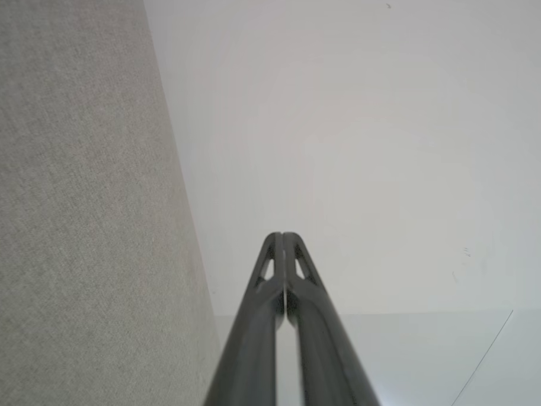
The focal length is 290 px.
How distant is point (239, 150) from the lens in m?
0.57

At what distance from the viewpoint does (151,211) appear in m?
0.28

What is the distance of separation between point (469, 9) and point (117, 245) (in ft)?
1.79

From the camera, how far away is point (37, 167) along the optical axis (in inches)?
6.47

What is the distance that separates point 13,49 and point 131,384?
0.810ft

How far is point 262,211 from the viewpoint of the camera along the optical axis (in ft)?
2.15

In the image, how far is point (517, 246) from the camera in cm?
62.4

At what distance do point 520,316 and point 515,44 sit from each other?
29.01 inches

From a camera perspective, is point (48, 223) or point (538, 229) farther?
point (538, 229)

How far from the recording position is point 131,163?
0.25m

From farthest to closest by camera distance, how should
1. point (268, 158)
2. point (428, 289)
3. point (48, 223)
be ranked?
point (428, 289) → point (268, 158) → point (48, 223)

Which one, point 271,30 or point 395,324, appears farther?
point 395,324

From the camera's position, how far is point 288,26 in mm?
443

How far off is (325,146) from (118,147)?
39.7cm

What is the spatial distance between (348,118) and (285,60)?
15.1cm

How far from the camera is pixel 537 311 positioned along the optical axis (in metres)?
0.74

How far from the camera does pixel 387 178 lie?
1.893 ft

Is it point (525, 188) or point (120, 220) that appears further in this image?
point (525, 188)

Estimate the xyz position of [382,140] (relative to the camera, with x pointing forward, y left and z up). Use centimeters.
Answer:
(53.2, -21.1, 11.9)

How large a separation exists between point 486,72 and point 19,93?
0.58 meters

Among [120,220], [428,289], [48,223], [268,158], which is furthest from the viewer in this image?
[428,289]

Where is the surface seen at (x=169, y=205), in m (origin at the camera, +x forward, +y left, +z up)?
(0.315, 0.108, -0.002)

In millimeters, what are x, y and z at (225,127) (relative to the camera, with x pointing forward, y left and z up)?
(544, 84, 142)
